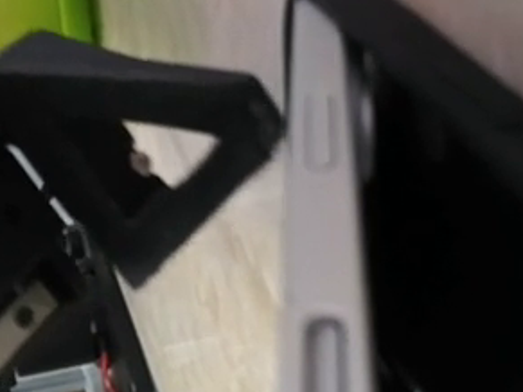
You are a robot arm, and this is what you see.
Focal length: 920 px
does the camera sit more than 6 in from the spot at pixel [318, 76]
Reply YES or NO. NO.
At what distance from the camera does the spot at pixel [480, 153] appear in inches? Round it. 4
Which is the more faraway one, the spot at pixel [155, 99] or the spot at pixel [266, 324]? spot at pixel [266, 324]
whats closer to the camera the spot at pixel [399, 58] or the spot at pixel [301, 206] spot at pixel [301, 206]
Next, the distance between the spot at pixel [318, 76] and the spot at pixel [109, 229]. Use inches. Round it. 5
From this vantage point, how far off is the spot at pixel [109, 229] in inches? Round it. 9
